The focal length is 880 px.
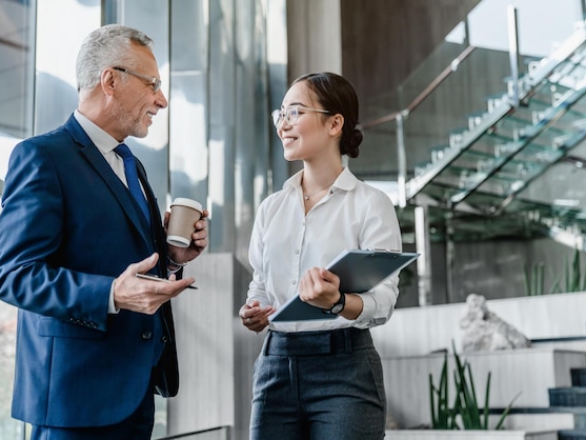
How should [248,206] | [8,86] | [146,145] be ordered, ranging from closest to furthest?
[8,86]
[146,145]
[248,206]

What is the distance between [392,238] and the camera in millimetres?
1670

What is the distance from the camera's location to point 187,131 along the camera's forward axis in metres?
4.12

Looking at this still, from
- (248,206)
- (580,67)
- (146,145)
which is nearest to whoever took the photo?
(146,145)

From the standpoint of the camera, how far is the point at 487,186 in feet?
24.8

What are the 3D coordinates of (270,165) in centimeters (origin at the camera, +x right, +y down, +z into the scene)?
(-17, -41, 654)

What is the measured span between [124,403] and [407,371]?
4182 mm

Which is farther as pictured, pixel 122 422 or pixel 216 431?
pixel 216 431

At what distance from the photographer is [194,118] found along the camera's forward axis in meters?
4.18

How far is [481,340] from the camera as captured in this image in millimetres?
5322

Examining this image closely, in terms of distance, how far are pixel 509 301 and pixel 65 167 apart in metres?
4.97

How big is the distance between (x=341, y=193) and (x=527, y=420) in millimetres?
3619

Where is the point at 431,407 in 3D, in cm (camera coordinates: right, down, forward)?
(73, 99, 460)

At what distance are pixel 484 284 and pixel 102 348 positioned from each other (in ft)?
21.6

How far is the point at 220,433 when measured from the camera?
2759 millimetres

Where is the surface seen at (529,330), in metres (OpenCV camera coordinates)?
(1.61, 0.75, 5.93)

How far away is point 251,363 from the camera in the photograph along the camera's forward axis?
396 centimetres

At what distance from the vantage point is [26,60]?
2.37 metres

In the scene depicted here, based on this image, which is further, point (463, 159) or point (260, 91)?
point (463, 159)

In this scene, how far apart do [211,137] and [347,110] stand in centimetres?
328

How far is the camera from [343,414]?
160cm

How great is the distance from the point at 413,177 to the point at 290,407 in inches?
233

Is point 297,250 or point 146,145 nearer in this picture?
point 297,250
